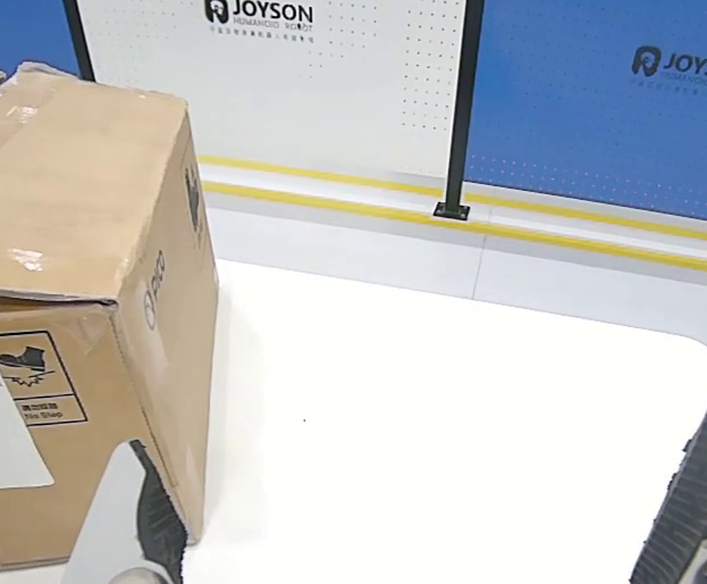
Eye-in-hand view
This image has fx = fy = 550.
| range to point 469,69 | 2.076m |
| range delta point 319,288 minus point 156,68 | -1.825m |
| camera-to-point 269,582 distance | 0.303m |
